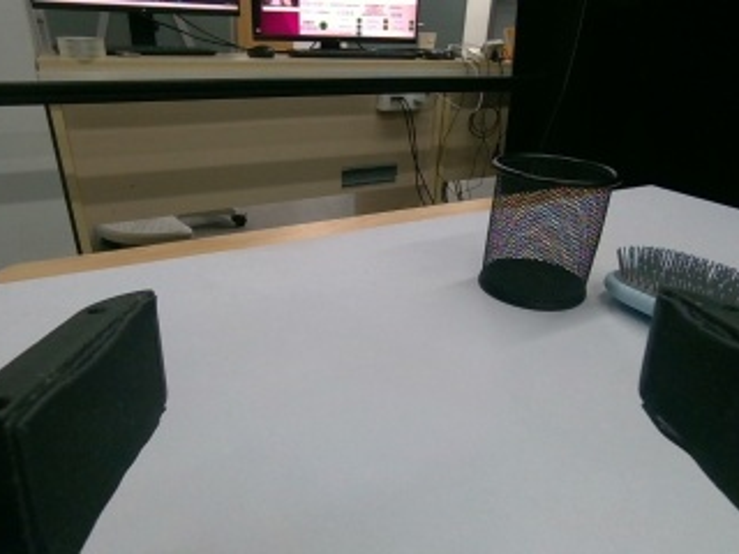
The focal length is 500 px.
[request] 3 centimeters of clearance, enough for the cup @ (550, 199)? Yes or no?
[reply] no
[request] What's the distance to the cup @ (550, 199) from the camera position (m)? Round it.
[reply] ~0.34 meters
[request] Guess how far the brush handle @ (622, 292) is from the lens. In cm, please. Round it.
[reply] ~37 centimeters
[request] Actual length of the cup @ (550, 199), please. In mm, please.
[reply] ~122 millimeters
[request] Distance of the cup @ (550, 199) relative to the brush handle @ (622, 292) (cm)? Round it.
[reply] ~10 centimeters
